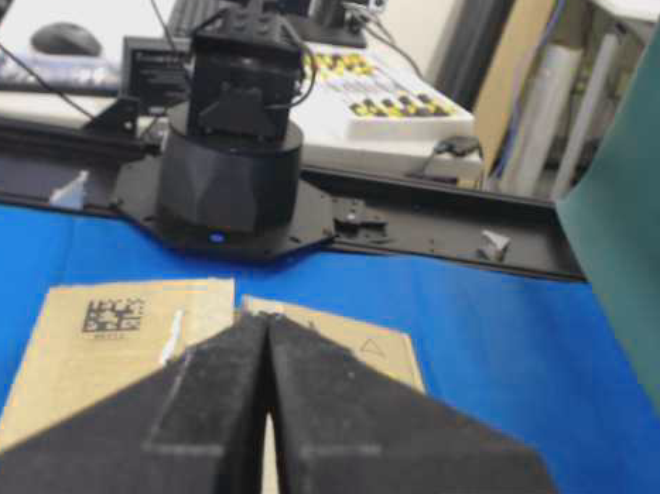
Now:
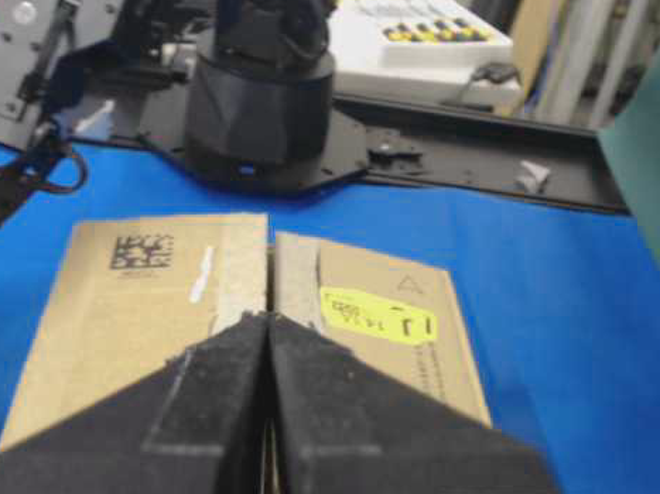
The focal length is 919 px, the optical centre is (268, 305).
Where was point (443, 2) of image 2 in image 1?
[407, 79]
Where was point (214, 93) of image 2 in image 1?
[186, 164]
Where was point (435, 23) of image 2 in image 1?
[400, 99]
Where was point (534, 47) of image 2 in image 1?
[498, 122]
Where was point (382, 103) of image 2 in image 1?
[348, 175]
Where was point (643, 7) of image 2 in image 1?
[601, 84]
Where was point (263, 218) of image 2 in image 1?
[231, 283]
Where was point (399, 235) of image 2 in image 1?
[364, 301]
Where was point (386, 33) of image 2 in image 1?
[352, 108]
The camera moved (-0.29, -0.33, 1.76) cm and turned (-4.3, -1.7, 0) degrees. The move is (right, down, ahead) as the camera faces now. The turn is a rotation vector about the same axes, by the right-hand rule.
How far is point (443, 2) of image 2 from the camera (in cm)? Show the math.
In image 1: (407, 79)
Lens distortion: small
Without the rotation = (407, 79) rotated by (4.3, 1.7, 0) degrees = (438, 3)
Parallax in x = 438 - 443 = -5 px, too small to triangulate
Depth by eye ≈ 137.6 cm
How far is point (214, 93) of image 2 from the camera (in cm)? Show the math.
In image 1: (186, 164)
Lens distortion: small
Without the rotation = (186, 164) rotated by (4.3, 1.7, 0) degrees = (212, 93)
Parallax in x = 212 - 214 = -2 px, too small to triangulate
Depth by eye ≈ 74.9 cm
